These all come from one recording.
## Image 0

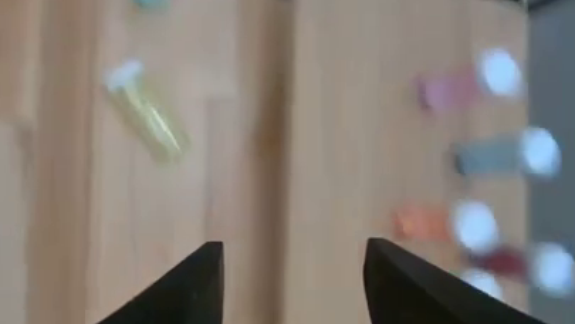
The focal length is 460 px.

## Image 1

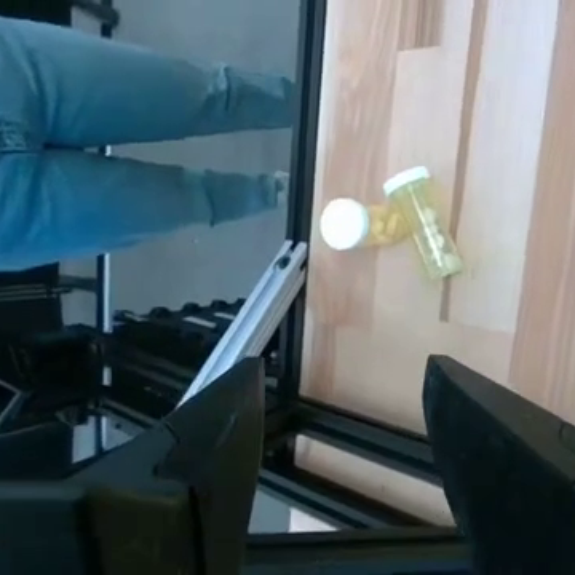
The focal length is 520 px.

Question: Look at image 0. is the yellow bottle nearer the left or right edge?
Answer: left

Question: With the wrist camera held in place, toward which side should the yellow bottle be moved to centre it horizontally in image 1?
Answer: left

